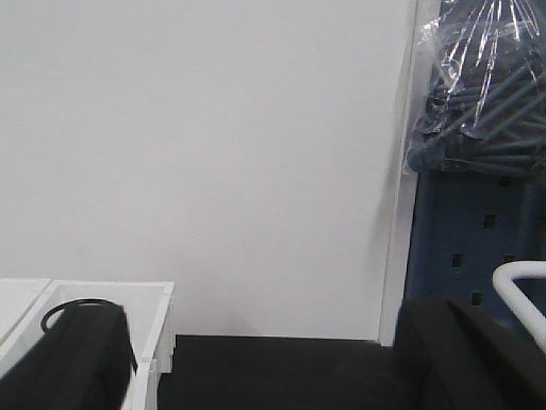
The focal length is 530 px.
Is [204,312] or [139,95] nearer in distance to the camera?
[139,95]

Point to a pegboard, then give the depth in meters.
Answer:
(518, 226), 0.701 meters

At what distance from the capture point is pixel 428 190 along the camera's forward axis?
686 millimetres

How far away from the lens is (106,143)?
689 millimetres

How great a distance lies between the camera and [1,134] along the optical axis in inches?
26.87

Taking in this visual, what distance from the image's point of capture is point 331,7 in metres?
0.646

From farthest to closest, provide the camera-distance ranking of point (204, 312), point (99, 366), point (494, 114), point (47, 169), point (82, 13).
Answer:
point (204, 312) > point (47, 169) > point (82, 13) > point (494, 114) > point (99, 366)

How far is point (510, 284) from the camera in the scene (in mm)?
536

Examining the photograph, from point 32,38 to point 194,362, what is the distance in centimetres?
45.9

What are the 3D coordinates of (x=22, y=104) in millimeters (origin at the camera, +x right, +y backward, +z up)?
(-318, -672, 127)

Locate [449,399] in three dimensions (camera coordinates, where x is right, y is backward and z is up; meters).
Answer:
(0.027, -0.081, -0.029)

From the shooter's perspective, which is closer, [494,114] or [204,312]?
[494,114]

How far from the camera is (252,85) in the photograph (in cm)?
67.2

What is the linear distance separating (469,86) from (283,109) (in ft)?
0.729

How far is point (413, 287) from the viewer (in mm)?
729

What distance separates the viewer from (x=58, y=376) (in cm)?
8.4

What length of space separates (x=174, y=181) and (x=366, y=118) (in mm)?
267

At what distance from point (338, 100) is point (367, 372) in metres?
0.357
